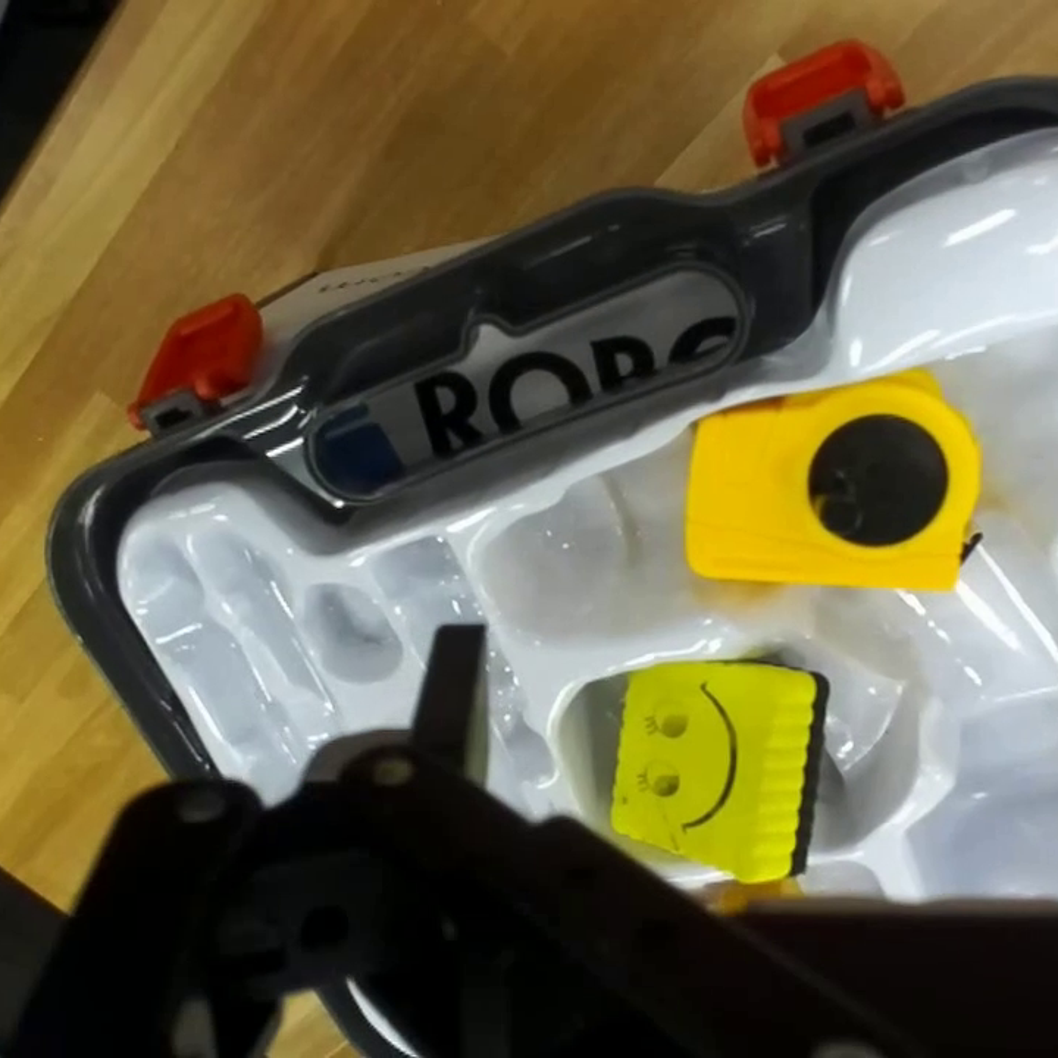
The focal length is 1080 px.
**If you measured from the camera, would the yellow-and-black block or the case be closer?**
case

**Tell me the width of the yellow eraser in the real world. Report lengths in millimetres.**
52

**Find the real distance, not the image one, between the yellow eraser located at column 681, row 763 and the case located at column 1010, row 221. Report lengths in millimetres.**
141

